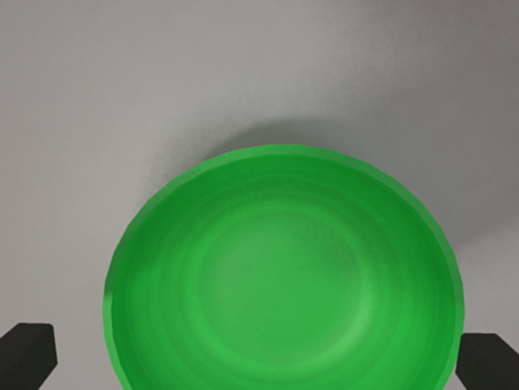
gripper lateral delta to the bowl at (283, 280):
Right by 0.010 m.
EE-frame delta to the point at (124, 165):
Left by 0.053 m, then up by 0.039 m, then forward by 0.062 m.
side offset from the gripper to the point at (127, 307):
Left by 0.047 m.
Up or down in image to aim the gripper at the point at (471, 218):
Up.
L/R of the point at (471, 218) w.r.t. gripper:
Right.
